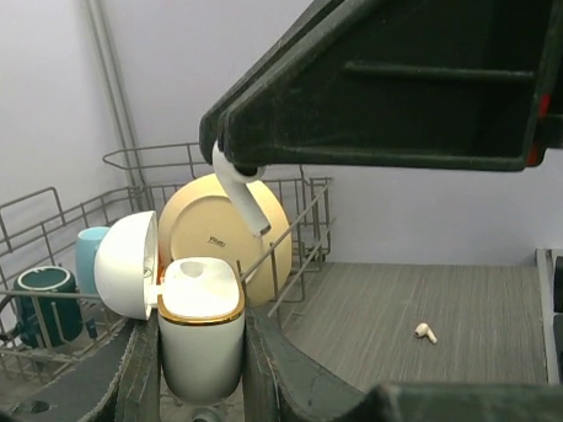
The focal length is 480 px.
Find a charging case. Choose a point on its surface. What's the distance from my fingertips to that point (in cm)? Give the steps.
Where the fingertips would meet: pixel (202, 316), depth ≈ 14.9 cm
Charging case: pixel (200, 298), depth ≈ 12.3 cm
Ahead = object depth − fingertip depth = 12.3 − 14.9 = -2.6 cm
Right of the fingertips ≈ 0.0 cm
Down from the fingertips ≈ -0.8 cm
Distance = √(ahead² + right² + down²) = √((-2.6)² + 0.0² + (-0.8)²) = 2.7 cm
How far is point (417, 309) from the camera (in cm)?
64.1
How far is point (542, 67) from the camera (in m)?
0.118
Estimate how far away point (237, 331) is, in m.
0.122
